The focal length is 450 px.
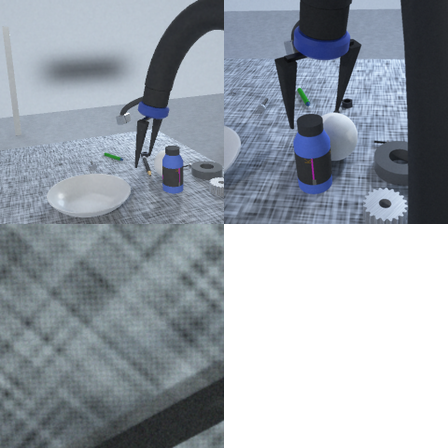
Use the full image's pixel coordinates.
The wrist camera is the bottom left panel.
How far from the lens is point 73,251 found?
113mm

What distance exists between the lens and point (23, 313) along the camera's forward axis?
11.9 cm

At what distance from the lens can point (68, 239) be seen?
113 millimetres

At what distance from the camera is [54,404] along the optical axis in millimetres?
126
